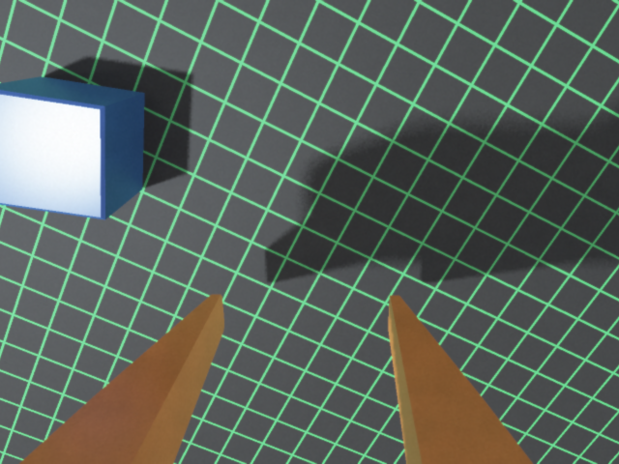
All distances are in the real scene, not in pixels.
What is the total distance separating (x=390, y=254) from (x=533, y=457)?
94mm

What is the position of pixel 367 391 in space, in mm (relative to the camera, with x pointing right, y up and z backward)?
(19, -53, -174)

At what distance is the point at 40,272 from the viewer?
0.537 ft

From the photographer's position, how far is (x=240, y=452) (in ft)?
0.609

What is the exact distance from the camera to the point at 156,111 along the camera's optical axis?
0.473ft

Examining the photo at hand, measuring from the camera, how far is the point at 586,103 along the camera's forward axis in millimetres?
137

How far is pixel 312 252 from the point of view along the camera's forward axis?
15.7cm

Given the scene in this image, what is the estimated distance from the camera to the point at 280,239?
15.6 cm

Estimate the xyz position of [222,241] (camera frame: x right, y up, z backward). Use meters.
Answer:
(-0.025, -0.003, -0.157)

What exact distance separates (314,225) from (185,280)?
4.3cm

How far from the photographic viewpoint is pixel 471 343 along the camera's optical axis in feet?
0.541

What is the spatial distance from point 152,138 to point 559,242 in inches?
4.71

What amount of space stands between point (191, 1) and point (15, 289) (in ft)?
0.332

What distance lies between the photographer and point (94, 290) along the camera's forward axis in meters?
0.165

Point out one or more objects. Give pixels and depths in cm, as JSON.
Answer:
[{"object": "cube", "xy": [63, 145], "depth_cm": 12.1}]
